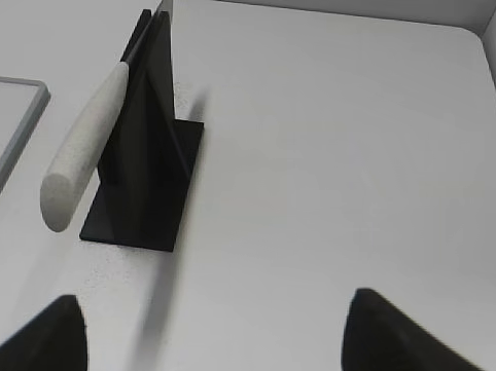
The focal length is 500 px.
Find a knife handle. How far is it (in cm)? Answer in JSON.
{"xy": [73, 164], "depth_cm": 26.7}
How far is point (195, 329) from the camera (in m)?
0.37
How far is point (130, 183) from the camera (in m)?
0.37
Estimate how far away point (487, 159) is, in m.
0.49
